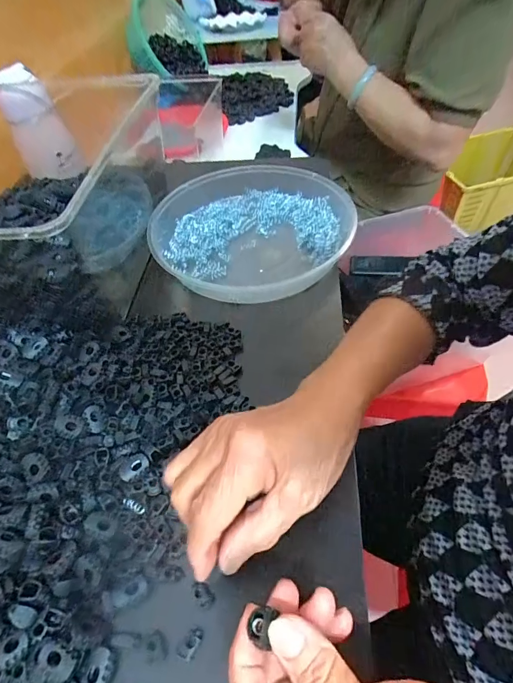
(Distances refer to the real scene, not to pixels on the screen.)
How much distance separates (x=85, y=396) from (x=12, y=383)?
0.179 ft

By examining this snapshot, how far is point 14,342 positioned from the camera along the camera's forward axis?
324 millimetres

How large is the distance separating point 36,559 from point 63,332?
0.613 ft

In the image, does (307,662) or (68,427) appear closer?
(307,662)

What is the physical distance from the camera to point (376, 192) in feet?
2.778

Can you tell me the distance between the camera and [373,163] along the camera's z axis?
764mm

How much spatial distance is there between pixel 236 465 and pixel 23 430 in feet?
0.596

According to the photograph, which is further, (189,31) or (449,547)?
(189,31)

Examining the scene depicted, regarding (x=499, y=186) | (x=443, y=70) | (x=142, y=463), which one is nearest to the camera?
(x=142, y=463)

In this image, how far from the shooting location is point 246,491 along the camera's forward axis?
19.0 centimetres

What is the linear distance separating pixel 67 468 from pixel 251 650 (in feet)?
0.579

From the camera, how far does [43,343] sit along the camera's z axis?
0.327 m

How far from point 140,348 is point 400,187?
741 millimetres

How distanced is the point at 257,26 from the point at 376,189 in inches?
31.61

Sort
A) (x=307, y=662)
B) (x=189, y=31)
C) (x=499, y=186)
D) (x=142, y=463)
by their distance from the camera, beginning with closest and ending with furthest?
(x=307, y=662), (x=142, y=463), (x=189, y=31), (x=499, y=186)

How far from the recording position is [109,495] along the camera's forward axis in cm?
26.7

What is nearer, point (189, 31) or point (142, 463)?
point (142, 463)

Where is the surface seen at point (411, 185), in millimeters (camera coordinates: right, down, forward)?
(350, -353, 840)

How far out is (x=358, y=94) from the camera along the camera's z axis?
2.246ft

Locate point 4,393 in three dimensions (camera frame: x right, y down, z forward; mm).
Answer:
(-193, 40, 285)

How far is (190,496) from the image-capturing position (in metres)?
0.209

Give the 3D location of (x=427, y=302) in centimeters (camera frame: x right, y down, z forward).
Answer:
(13.7, -3.1, 29.7)

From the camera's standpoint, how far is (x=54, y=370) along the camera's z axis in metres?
0.306
